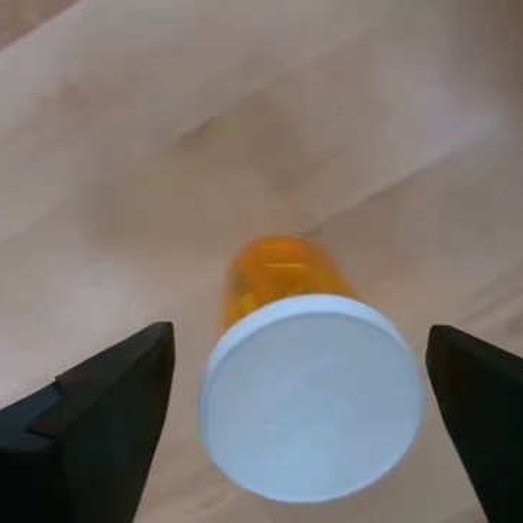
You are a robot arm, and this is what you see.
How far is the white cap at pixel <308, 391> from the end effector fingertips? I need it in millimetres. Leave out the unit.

21

